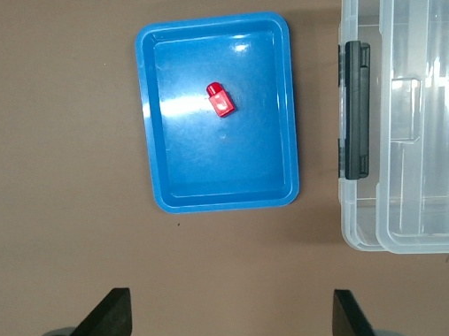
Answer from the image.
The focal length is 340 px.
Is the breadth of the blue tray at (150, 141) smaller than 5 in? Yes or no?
No
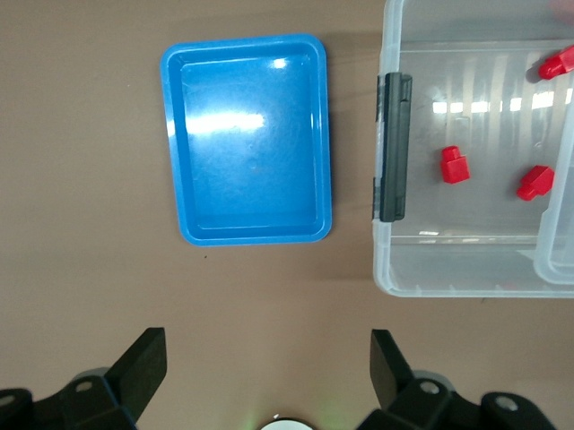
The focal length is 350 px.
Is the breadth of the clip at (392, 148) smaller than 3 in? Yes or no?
Yes
